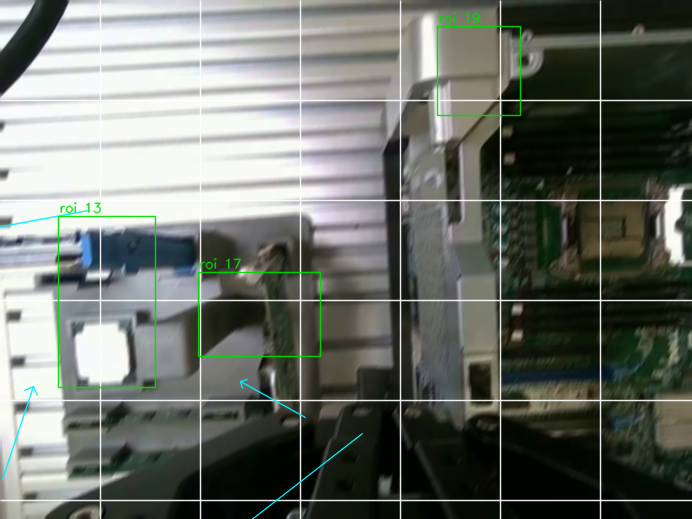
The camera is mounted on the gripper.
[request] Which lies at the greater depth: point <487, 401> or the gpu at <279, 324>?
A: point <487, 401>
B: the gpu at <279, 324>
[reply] B: the gpu at <279, 324>
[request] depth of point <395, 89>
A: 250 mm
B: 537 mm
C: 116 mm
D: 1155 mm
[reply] A: 250 mm
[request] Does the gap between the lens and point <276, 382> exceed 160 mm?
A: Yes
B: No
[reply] A: Yes
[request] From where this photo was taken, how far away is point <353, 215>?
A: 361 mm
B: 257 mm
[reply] A: 361 mm
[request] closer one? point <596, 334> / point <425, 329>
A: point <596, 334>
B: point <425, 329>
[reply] B: point <425, 329>
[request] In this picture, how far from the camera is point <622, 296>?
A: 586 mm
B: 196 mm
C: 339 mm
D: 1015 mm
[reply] C: 339 mm
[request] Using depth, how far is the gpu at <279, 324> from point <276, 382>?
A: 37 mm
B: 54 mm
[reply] A: 37 mm
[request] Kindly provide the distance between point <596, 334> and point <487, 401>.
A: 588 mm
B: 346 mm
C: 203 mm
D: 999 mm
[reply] C: 203 mm
